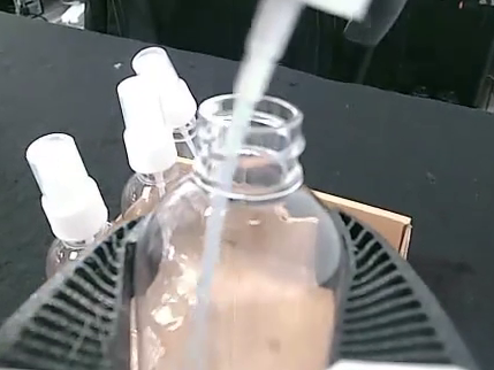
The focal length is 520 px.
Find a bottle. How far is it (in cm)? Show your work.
Position in the image: (73, 201)
Endpoints: (43, 207), (101, 196)
Apparent size = √((101 − 43)² + (207 − 196)²) = 59 px
Physical size ≈ 2.3 cm
Distance from the camera = focal length × physical size / apparent size = 520 × 2.3 / 59 = 20.3 cm
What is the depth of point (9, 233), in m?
0.33
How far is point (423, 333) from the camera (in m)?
0.09
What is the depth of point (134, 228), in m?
0.11
